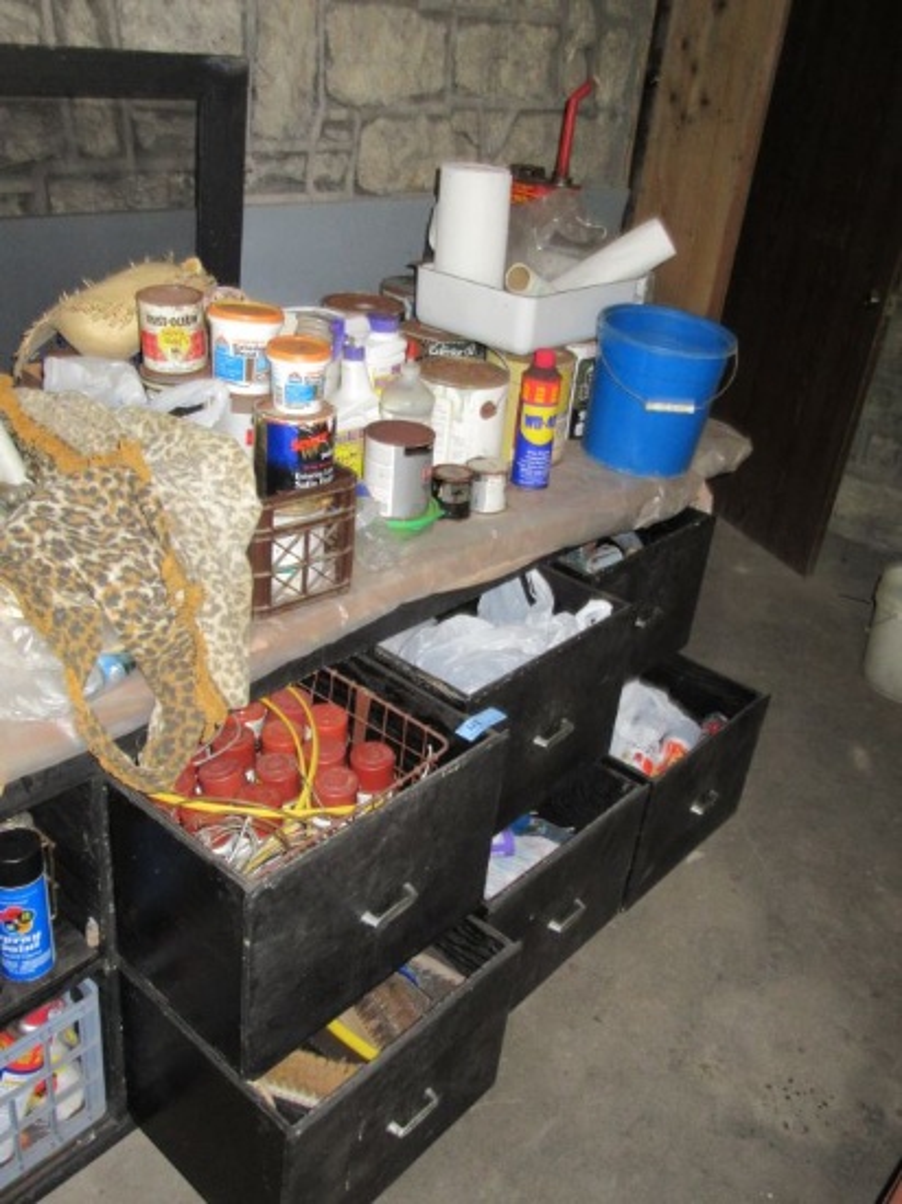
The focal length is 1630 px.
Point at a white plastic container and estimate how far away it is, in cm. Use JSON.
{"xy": [517, 311], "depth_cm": 250.9}
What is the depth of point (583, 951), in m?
2.703
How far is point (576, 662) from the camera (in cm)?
239.0
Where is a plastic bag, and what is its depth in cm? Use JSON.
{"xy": [493, 633], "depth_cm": 247.6}
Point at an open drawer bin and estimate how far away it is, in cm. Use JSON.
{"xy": [307, 898], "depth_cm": 196.4}
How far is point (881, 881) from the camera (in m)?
2.926
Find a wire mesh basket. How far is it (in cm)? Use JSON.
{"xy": [303, 546], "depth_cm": 210.2}
